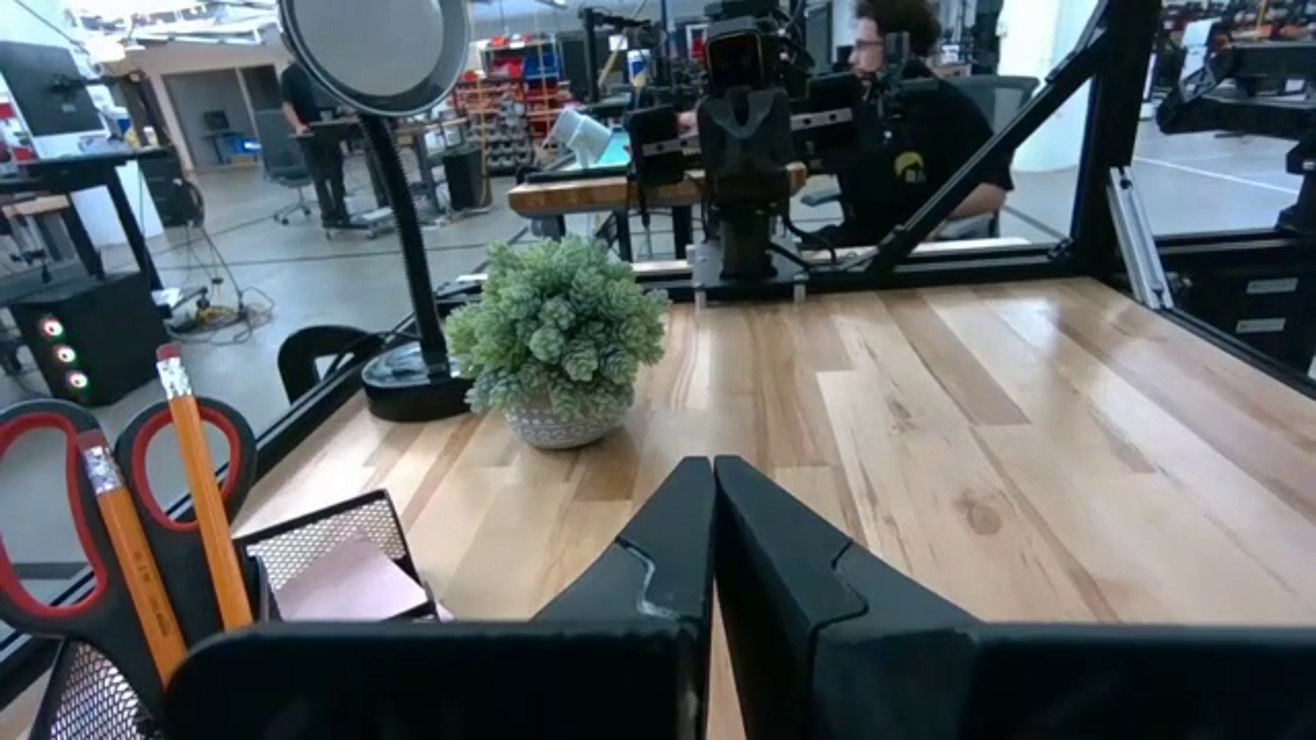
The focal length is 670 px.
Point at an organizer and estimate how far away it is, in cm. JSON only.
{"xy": [284, 545], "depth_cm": 32.7}
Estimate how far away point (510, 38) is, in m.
4.698
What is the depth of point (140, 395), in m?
2.904
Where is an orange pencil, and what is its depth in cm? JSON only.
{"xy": [208, 502], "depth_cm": 21.0}
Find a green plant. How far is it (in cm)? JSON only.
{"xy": [556, 340], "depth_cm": 39.7}
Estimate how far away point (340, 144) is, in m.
5.026
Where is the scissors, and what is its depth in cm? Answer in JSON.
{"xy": [97, 619], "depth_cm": 19.9}
